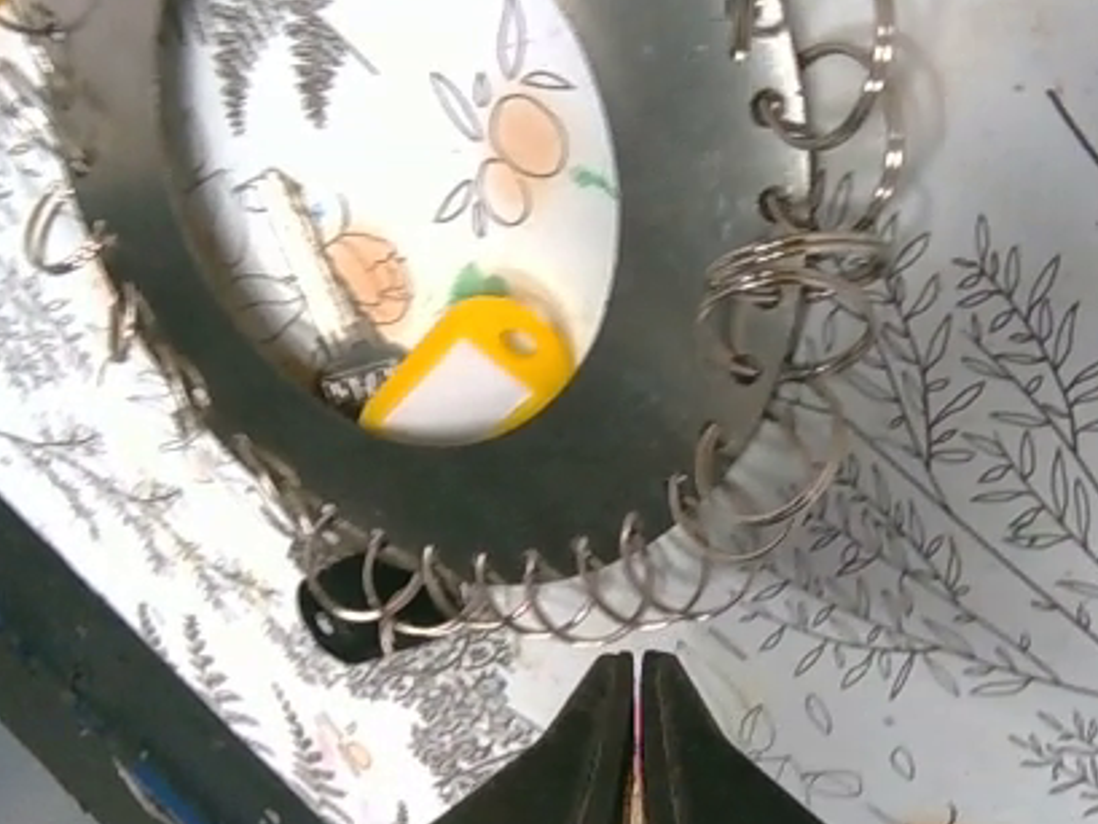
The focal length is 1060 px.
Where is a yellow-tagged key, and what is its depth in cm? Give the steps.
Position in the image: (487, 371)
Edges: (423, 342), (516, 427)
Apparent size = sqrt((516 - 423)^2 + (427 - 342)^2) = 126 px
True size ≈ 2.0 cm
Depth = focal length * true size / apparent size = 1060 * 2.0 / 126 = 16.8 cm
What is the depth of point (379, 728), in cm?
24.6
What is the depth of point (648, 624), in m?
0.185
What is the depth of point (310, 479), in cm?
20.2
